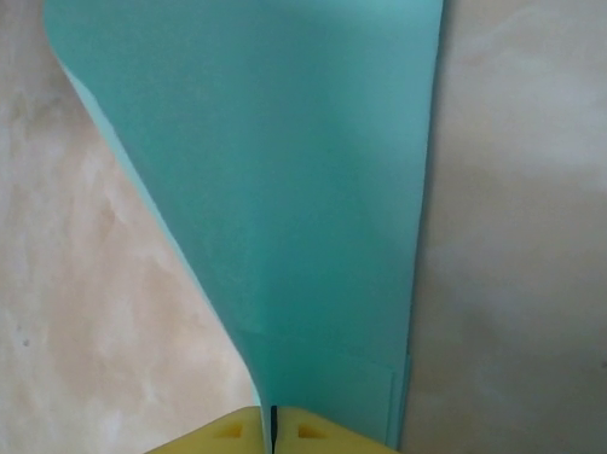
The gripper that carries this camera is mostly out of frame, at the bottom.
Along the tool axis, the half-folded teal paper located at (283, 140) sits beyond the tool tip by 2.0 cm.
